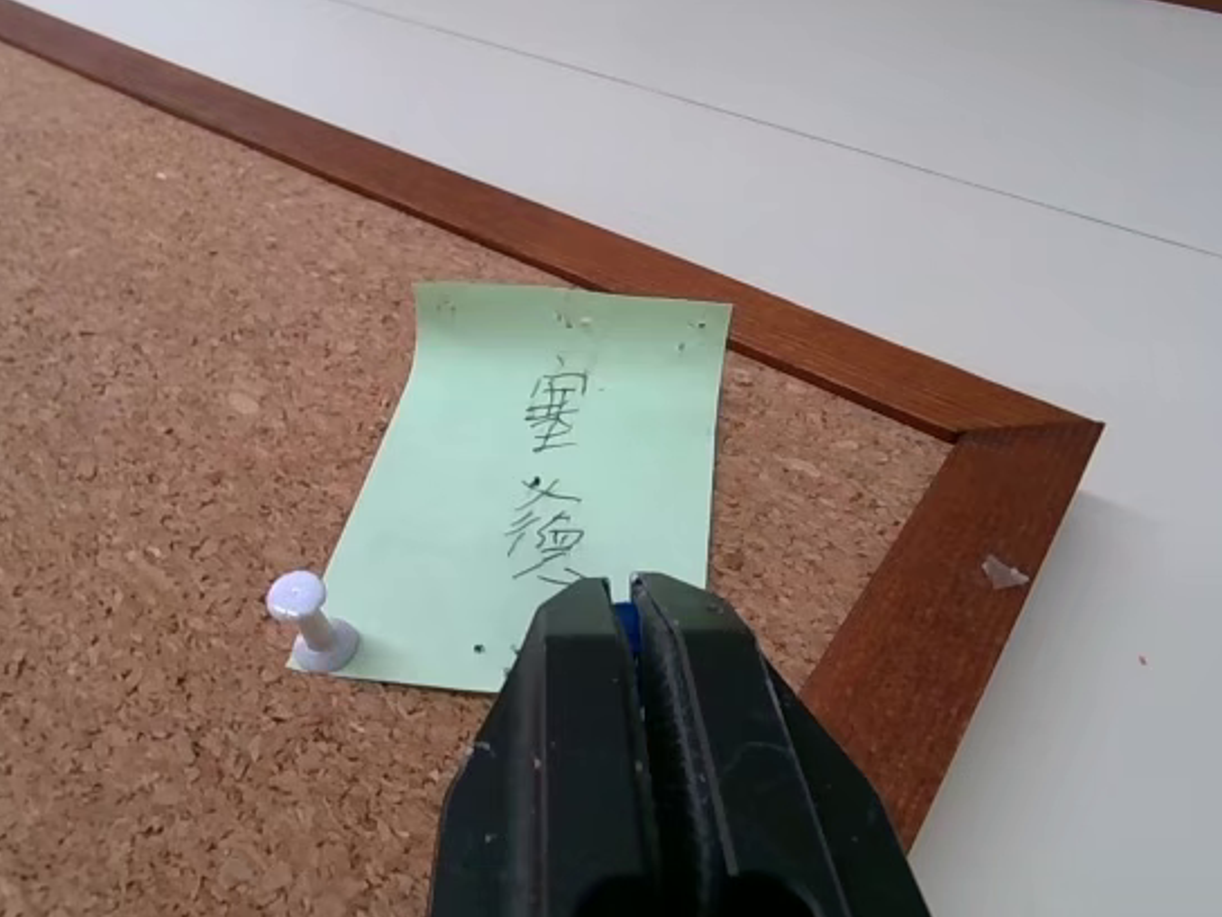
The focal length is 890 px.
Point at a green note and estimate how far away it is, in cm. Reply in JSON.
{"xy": [546, 452], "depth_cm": 13.8}
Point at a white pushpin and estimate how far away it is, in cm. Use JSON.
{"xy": [326, 643], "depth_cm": 10.8}
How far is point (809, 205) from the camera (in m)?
0.216
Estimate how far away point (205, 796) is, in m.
0.097
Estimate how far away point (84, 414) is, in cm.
14.0
